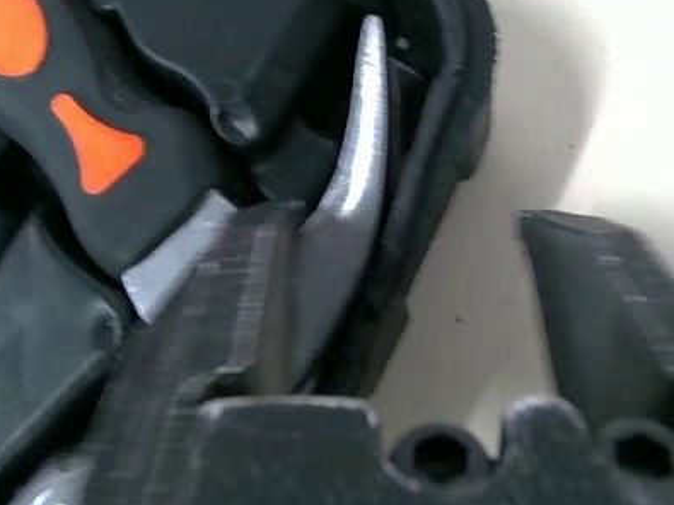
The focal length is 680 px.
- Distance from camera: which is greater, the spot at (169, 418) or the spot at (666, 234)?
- I'd go with the spot at (666, 234).
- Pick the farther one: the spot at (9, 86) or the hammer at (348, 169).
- The spot at (9, 86) is further.
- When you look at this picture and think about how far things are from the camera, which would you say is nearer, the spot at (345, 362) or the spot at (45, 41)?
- The spot at (345, 362) sits closer.
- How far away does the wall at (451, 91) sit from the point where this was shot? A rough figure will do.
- 11 cm from the camera.
